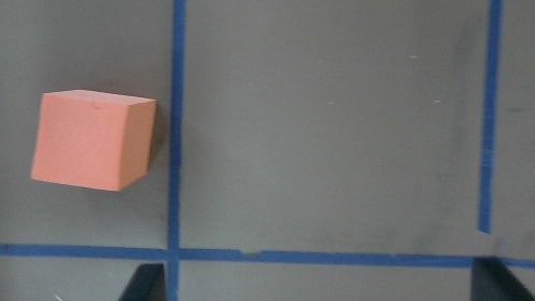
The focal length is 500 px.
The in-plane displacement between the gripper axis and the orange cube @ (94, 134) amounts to 0.14 meters left and 0.01 meters up.
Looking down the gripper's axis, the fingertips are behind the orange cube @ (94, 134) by 0.18 meters.
